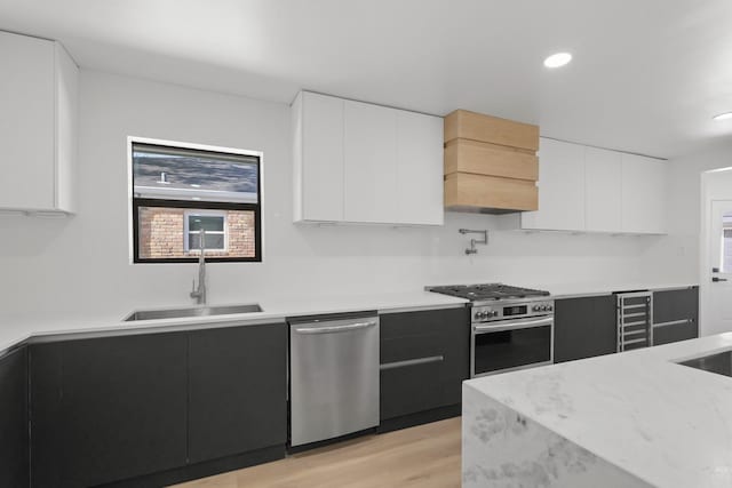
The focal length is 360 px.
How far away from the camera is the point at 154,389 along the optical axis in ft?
5.98

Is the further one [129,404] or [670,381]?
[129,404]

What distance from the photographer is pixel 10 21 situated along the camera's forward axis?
175cm

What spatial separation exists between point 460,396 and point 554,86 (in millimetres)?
2263

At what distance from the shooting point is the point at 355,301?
102 inches

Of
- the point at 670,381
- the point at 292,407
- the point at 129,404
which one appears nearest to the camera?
the point at 670,381

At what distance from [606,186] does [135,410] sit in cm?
449

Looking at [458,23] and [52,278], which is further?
[52,278]

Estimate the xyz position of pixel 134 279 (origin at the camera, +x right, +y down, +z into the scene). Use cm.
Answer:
(-152, 23, 235)

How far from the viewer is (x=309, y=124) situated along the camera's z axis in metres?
2.50

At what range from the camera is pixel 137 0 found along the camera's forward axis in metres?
1.60

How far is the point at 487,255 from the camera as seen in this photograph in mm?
3520

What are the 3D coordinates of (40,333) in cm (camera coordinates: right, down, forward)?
(-149, 41, 164)

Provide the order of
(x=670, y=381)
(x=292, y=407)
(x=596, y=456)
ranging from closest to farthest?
1. (x=596, y=456)
2. (x=670, y=381)
3. (x=292, y=407)

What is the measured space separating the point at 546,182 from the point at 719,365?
2417 millimetres

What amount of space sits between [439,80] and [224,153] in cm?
162

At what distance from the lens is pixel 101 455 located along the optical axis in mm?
1737

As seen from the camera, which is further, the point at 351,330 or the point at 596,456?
the point at 351,330

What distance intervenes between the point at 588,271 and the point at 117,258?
15.1ft

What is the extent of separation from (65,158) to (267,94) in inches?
50.3

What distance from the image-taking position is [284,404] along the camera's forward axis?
6.87 ft

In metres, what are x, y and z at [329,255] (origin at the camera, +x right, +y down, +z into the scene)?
(-0.29, 0.09, 2.90)

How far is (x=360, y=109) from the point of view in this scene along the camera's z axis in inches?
105
